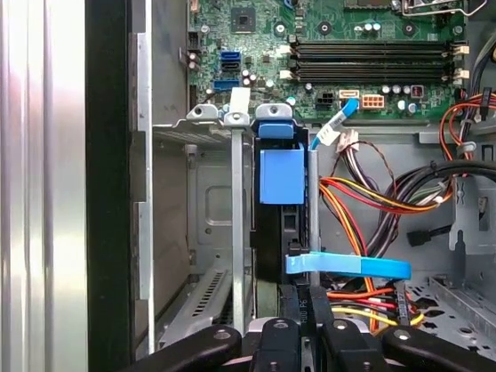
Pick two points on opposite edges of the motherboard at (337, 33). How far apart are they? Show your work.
Physical size ≈ 24.1 cm
Opposite edges: (188, 33), (464, 33)
Size in the image = 464 − 188 = 276 px
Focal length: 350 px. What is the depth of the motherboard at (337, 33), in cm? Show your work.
Distance = focal length × physical size ÷ size in the image = 350 × 24.1 ÷ 276 = 30.6 cm
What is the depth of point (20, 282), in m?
0.32
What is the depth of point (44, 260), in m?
0.33
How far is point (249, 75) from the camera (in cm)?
30.4
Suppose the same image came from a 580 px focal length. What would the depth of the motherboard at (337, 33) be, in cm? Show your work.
Distance = focal length × physical size ÷ size in the image = 580 × 24.1 ÷ 276 = 50.6 cm
